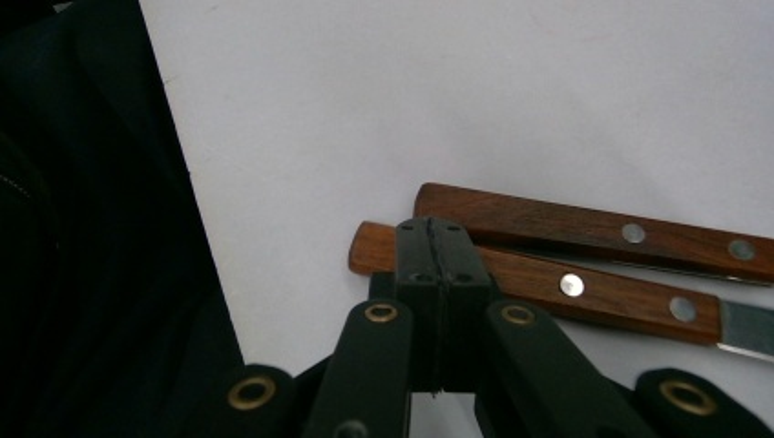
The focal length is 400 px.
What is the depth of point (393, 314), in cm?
6.9
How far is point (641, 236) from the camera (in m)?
0.109
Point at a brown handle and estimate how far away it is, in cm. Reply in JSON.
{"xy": [506, 221], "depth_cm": 11.3}
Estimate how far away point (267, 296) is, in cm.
12.3
